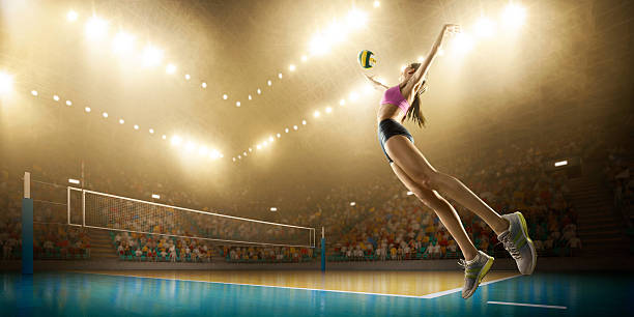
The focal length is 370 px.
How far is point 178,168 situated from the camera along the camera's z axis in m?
17.4

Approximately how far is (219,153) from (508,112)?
1244cm

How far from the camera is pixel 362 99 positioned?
45.0ft

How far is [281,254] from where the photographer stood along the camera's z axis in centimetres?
1311

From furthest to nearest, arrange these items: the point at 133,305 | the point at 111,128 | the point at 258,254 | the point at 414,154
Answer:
the point at 111,128, the point at 258,254, the point at 133,305, the point at 414,154

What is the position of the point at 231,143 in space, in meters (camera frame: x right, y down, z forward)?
(-3.89, -0.68, 16.89)

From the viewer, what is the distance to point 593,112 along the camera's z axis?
39.5ft

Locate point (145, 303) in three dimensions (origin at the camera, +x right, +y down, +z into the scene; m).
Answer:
(-1.38, 1.16, 2.97)

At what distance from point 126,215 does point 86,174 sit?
424cm

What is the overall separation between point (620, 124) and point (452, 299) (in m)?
11.5

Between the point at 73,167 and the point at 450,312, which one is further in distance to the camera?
the point at 73,167

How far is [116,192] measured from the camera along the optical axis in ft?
47.8

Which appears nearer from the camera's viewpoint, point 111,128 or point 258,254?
point 258,254

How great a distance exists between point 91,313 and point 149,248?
10529 millimetres

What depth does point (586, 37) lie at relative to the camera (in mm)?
10875

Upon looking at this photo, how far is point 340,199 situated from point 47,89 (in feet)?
37.0

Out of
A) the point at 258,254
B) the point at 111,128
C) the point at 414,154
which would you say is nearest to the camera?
the point at 414,154

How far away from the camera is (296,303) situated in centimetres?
295

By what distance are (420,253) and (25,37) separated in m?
12.8

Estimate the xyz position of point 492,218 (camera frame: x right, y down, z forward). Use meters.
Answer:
(1.09, 0.37, 2.30)

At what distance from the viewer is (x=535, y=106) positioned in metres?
12.9

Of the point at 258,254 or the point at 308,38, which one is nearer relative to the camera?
the point at 308,38

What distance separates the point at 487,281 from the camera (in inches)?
207
